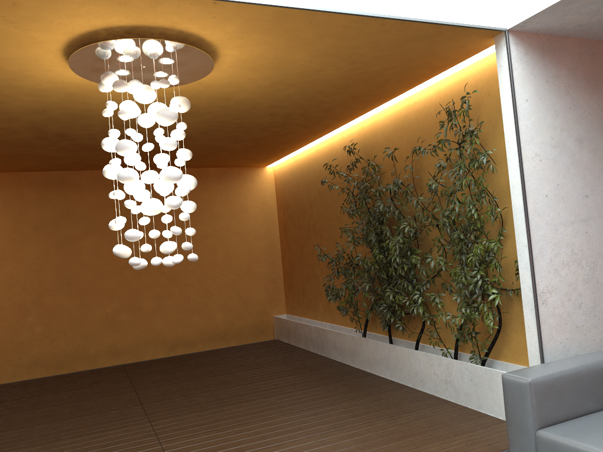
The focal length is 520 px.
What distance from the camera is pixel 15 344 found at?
7448 mm

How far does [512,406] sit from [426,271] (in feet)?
6.13

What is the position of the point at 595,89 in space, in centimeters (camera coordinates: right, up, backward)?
(237, 111, -422)

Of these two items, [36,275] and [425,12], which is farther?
[36,275]

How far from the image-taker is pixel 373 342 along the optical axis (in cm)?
595

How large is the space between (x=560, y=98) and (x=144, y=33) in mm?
3111

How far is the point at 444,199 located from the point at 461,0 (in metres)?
1.89

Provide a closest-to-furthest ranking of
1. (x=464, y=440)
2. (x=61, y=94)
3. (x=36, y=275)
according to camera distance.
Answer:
(x=464, y=440) < (x=61, y=94) < (x=36, y=275)

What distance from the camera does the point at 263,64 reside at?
4140mm

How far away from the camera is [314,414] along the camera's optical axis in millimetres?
4726

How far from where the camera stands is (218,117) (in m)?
5.60

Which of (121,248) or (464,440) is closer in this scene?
(121,248)

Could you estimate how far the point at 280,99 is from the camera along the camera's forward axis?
5.14 metres

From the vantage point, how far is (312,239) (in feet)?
25.9

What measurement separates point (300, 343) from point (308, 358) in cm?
85

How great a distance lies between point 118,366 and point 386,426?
4941 mm

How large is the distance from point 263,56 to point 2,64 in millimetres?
1848

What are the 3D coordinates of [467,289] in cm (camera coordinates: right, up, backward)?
(142, -54, -446)

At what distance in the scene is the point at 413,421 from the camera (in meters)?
4.33

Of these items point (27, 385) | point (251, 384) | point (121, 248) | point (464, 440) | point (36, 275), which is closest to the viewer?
point (121, 248)

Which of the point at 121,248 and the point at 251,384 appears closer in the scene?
the point at 121,248

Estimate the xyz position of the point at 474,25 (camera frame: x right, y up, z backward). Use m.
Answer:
(1.25, 1.44, -3.75)

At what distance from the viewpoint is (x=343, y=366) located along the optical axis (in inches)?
256
